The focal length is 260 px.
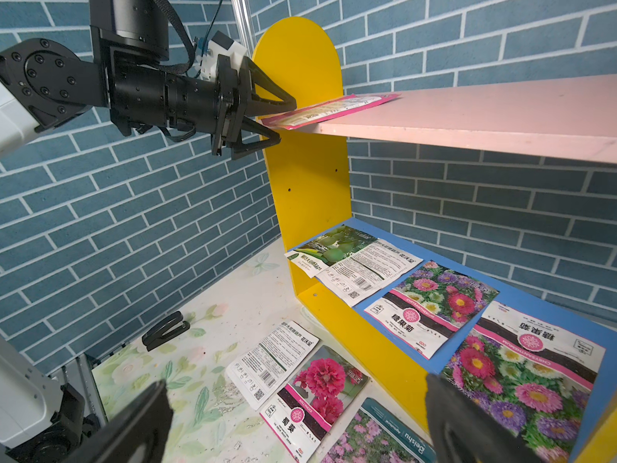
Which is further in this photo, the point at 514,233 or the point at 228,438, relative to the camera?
the point at 514,233

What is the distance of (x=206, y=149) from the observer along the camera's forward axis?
2.489 ft

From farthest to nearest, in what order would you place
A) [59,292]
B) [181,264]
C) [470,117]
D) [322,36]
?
[181,264], [59,292], [322,36], [470,117]

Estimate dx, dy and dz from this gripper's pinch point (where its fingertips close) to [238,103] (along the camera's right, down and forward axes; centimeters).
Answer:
(-7.7, -19.5, 21.5)

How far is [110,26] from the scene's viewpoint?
0.803ft

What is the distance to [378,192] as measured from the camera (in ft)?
2.475

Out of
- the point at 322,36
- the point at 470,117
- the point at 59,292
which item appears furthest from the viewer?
the point at 59,292

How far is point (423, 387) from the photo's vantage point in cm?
44.9

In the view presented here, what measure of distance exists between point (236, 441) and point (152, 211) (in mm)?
551

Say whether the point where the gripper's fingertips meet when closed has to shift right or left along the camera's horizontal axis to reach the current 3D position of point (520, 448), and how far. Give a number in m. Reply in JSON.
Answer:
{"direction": "right", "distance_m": 0.056}

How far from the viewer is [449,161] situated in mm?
602

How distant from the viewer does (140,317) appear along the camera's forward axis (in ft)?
2.329

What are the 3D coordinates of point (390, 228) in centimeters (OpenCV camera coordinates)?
(23.6, -0.7, 78.1)

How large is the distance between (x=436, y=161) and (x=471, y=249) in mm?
216

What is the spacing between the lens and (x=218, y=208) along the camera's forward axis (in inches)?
32.57

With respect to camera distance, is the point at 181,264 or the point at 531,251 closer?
the point at 531,251

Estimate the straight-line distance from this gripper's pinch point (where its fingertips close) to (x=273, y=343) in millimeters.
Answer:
510

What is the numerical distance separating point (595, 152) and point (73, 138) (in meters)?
0.777

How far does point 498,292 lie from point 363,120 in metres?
0.332

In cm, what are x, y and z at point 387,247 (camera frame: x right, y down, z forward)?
(16.1, 3.1, 55.2)

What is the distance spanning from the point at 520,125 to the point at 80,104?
1.288 feet

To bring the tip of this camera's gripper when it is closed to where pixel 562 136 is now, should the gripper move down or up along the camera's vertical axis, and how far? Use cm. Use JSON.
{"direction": "up", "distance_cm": 10.6}

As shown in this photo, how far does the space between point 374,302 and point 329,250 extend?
168 millimetres

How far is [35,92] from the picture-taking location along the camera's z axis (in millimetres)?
238

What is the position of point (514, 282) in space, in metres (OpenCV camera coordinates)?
(0.460, 0.107, 0.615)

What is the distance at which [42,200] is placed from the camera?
51.2 cm

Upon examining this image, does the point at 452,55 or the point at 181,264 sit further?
the point at 181,264
